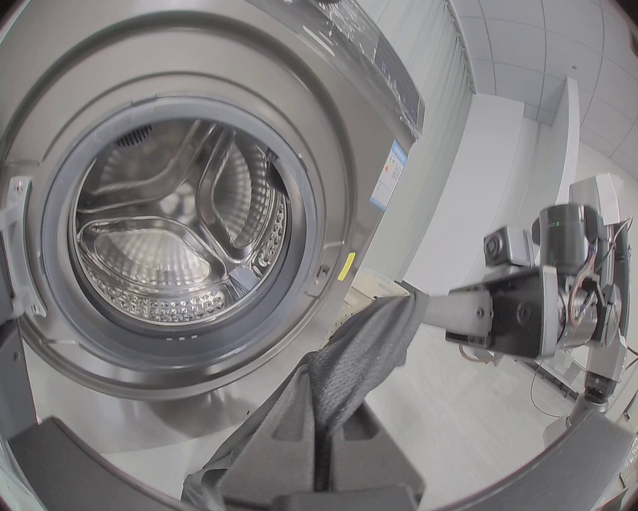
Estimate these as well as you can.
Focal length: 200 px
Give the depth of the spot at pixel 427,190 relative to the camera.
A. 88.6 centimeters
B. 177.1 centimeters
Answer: B
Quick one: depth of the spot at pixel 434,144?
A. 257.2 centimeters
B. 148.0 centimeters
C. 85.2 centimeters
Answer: B
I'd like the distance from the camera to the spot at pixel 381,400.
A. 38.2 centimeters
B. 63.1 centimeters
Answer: B
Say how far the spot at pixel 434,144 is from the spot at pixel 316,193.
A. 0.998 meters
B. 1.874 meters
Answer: B
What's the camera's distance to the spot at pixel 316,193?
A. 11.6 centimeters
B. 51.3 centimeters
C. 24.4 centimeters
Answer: C
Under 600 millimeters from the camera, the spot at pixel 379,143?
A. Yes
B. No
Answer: A
